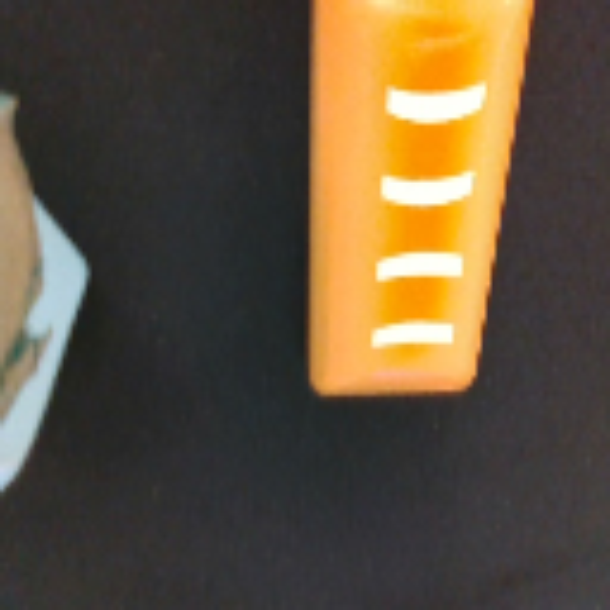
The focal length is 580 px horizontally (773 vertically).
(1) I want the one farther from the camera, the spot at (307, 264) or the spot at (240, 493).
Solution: The spot at (240, 493).
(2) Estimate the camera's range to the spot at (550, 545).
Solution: 0.202m.
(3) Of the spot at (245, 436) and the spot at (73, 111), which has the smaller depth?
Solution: The spot at (73, 111).
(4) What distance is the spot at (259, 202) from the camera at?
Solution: 0.155m.
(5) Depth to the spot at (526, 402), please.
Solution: 0.179m.
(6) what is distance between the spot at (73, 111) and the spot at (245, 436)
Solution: 0.088m.
